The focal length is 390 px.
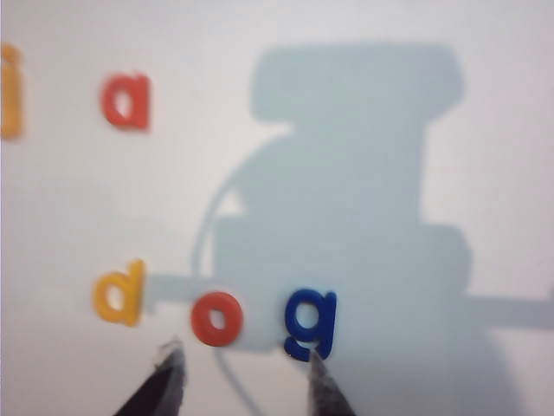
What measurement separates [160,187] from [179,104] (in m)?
0.038

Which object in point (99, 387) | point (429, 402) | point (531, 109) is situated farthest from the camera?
point (99, 387)

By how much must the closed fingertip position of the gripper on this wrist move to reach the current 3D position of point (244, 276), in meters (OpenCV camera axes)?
(-0.008, -0.006, 0.084)

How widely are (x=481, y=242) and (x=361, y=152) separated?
6.2 centimetres

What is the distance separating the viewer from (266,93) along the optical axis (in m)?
0.164

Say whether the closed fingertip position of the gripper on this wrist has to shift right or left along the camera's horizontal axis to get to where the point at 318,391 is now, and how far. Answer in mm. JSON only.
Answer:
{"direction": "right", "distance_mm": 17}

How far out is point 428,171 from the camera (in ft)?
0.526

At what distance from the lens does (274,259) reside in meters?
0.176

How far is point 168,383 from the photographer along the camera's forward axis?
0.082 metres

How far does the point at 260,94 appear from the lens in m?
0.164

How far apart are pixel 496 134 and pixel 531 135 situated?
0.041 feet

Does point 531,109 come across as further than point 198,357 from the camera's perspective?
No

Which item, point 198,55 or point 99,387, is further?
point 99,387

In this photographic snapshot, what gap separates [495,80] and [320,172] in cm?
7.5

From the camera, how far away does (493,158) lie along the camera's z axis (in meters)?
0.156

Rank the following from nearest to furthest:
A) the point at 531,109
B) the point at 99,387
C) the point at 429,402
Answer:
the point at 531,109
the point at 429,402
the point at 99,387

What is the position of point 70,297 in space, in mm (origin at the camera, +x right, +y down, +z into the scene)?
(-104, 45, 195)

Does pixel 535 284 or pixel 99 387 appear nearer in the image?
pixel 535 284

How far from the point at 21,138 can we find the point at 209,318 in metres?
0.121

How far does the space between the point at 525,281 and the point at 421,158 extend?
0.219 ft

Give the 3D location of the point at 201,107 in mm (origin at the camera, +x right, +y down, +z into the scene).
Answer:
(-35, -43, 169)

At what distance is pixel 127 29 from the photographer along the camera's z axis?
16.7 centimetres

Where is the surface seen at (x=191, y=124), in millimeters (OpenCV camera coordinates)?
(-39, -36, 171)

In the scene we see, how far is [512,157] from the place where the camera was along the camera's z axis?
155mm

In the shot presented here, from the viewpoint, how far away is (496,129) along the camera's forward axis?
0.505ft

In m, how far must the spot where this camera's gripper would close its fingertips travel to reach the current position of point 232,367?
0.102

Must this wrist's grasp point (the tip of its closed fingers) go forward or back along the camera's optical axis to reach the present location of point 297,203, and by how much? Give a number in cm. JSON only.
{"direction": "forward", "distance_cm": 7.5}
